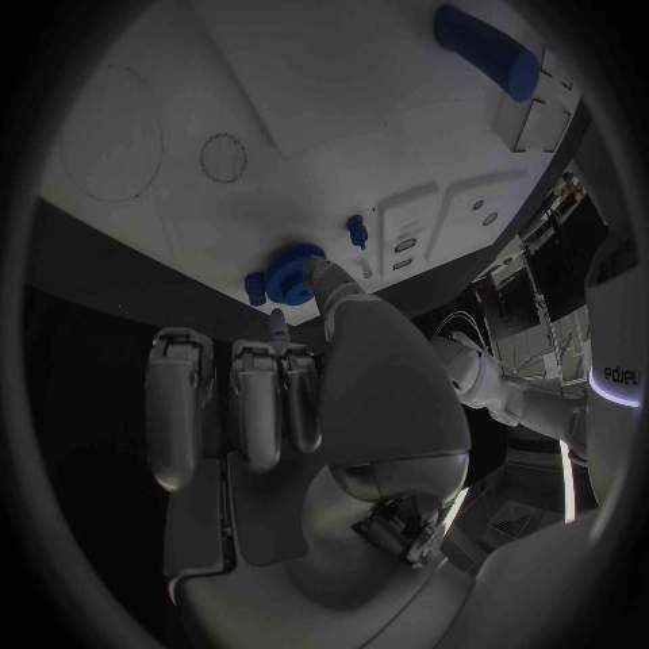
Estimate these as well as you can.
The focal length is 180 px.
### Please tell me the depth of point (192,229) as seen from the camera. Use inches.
~4 in

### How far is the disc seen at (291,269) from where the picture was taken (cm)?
~15 cm

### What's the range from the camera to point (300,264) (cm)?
~14 cm

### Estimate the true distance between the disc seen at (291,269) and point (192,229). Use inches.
~3 in

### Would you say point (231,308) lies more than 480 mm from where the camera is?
no

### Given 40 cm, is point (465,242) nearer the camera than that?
yes

